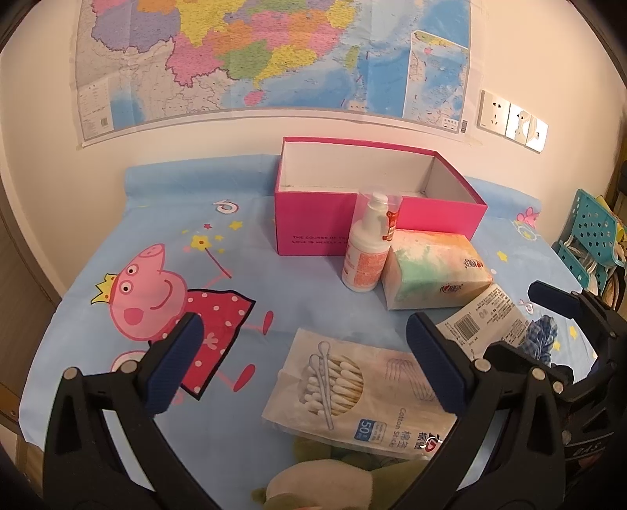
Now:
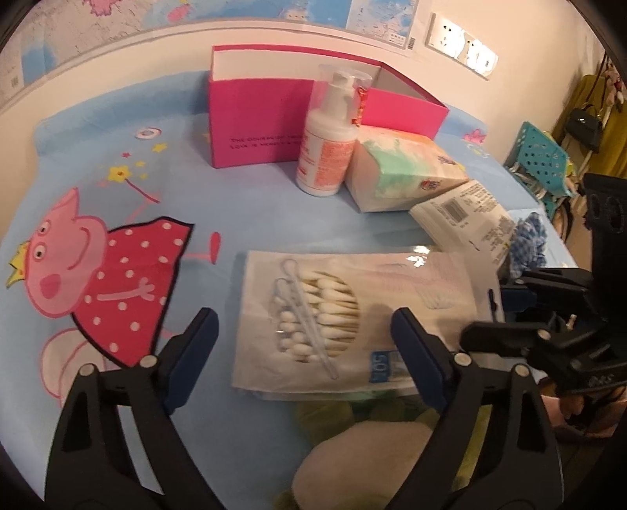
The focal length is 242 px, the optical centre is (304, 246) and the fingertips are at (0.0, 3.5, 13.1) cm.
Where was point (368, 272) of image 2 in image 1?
[379, 363]
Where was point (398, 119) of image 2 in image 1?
[435, 221]
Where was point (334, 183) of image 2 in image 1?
[370, 283]
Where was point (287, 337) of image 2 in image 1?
[309, 394]
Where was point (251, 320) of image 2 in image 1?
[287, 377]
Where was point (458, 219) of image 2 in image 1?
[468, 336]
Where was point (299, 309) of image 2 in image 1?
[322, 378]
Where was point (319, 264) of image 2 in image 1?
[345, 350]
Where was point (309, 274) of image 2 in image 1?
[336, 356]
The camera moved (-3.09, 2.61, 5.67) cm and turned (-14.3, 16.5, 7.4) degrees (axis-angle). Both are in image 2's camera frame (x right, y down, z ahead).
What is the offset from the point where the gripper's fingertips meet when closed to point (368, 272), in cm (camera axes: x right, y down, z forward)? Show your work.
Match in image 1: (379, 363)
Lens distortion: too large to triangulate
Estimated depth ≈ 12.9 cm
Right of the camera ≈ 3.6 cm
Down from the camera ≈ 1.4 cm
Offset = (right, down, depth) − fingertips = (3.6, 1.4, 12.9) − (0.0, 3.5, 13.1) = (3.6, -2.1, -0.2) cm
If I closed now, would that point be between the fingertips? no
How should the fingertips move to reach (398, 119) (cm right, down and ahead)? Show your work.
Match in image 1: (435, 221)
Lens distortion: significant, but it mostly cancels in the depth
Without the rotation = (435, 221) rotated by (14.3, -16.5, -7.4) degrees = (352, 151)
Shift in x = 352 − 398 = -46 px
Pixels from centre = 352 − 304 = 48 px
Depth = (focal length × move right − pixels from centre × move ahead) / shift = (242 × (-3.09) − 48 × 5.67) / (-46) = (-747.78 − 272.16) / (-46) = -1019.94 / (-46) = 22.2 cm
Right of the camera ≈ 10.2 cm
Down from the camera ≈ -13.8 cm
Offset = (right, down, depth) − fingertips = (10.2, -13.8, 22.2) − (0.0, 3.5, 13.1) = (10.2, -17.3, 9.1) cm
If I closed now, would that point be between the fingertips? no
